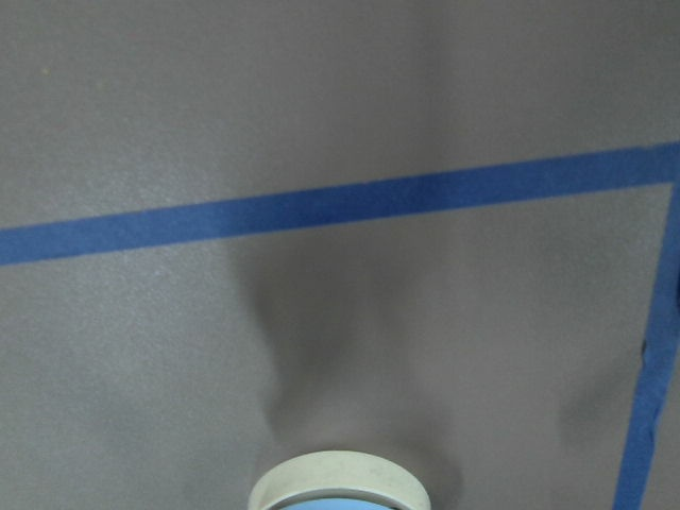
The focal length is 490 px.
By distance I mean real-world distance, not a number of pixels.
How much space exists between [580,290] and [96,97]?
0.494 feet

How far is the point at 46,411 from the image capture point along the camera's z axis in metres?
0.178

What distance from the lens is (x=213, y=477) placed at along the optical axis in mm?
191

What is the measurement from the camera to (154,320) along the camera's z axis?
0.160 m

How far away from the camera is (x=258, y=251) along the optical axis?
0.483 feet

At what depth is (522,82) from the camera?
12.6cm

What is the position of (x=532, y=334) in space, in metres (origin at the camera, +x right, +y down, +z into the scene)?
(0.062, 0.025, 0.159)

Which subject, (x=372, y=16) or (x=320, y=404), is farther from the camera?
(x=320, y=404)

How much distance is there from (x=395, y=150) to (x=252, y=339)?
0.252 feet

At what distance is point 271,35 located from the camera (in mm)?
123

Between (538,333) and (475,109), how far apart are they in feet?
0.247

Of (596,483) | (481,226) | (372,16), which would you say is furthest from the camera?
(596,483)

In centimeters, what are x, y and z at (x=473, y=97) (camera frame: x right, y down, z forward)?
(3.4, -4.1, 12.7)

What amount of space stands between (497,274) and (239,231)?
78 millimetres

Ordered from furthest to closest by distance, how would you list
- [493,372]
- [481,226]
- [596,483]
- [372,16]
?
1. [596,483]
2. [493,372]
3. [481,226]
4. [372,16]

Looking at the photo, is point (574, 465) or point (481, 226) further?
point (574, 465)

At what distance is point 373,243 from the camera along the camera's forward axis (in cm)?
14.5

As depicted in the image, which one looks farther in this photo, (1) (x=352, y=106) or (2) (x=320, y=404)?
(2) (x=320, y=404)

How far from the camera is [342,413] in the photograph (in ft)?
0.572

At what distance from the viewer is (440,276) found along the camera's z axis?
150 millimetres

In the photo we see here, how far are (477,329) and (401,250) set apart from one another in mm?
38

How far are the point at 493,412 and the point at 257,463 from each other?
89 mm

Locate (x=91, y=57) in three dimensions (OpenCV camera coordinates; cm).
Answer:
(-6.4, -5.1, 12.6)
